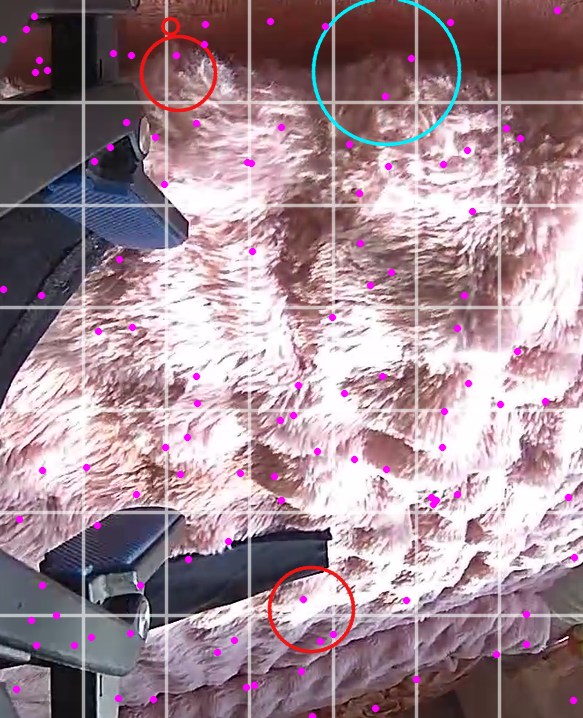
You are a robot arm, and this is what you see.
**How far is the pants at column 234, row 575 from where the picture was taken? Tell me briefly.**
Around 0.454 m.

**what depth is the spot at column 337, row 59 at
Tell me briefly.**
The camera is 0.200 m from the spot at column 337, row 59.

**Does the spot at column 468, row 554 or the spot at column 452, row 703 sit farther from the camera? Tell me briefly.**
The spot at column 452, row 703.

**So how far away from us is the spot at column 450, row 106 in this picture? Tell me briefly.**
0.194 m.

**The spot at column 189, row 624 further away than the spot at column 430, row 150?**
yes

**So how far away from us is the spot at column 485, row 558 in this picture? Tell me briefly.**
Its depth is about 0.686 m.

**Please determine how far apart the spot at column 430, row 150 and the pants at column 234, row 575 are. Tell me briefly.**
~0.345 m

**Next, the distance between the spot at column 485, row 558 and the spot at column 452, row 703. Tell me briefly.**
Roughly 1.705 m in a straight line.

